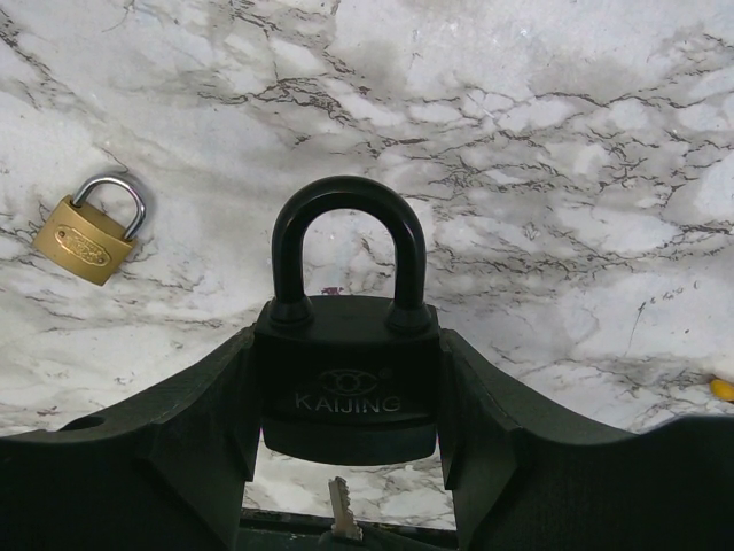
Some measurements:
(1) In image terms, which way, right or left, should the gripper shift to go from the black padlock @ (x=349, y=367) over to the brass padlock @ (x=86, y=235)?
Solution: left
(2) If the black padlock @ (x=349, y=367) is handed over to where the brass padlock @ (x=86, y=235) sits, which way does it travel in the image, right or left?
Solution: left
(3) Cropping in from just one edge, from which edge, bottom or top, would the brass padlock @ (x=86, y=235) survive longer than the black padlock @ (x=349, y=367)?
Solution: bottom
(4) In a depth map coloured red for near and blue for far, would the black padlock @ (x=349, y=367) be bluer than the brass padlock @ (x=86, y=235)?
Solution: no
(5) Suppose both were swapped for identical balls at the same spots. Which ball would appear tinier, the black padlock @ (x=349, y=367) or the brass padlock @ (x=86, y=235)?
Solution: the brass padlock
